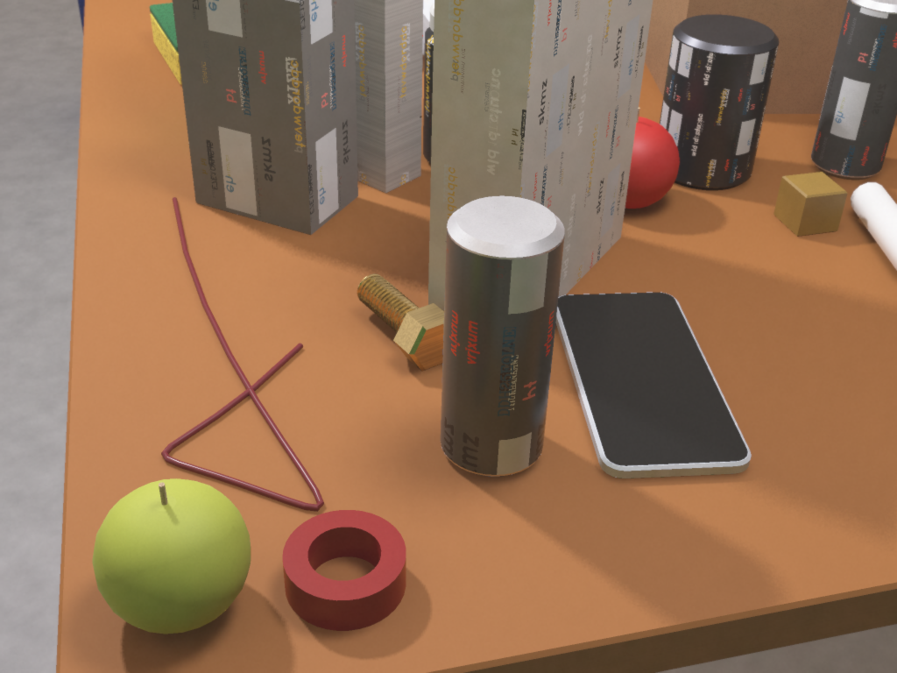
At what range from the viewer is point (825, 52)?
2.967 feet

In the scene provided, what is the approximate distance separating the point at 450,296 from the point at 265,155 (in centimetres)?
27.2

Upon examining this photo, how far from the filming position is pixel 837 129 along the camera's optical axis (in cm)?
81.6

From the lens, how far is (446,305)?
0.510 meters

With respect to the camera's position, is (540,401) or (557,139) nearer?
(540,401)

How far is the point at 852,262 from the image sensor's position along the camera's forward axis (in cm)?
73.3

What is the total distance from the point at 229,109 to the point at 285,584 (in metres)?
0.358

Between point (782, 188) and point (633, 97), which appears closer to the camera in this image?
point (633, 97)

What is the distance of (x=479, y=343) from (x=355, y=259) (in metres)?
0.236

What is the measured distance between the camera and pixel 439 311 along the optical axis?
61.4 centimetres

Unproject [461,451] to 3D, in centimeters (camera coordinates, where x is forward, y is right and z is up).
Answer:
(54.2, 0.6, -5.7)

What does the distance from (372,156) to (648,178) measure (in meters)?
0.196

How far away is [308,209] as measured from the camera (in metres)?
0.731

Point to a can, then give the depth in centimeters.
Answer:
[498, 332], 49.5 centimeters

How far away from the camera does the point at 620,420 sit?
0.576 meters

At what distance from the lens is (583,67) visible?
59.6 centimetres

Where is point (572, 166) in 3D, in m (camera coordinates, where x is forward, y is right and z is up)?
(0.628, 0.071, 0.098)

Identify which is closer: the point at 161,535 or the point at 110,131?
the point at 161,535
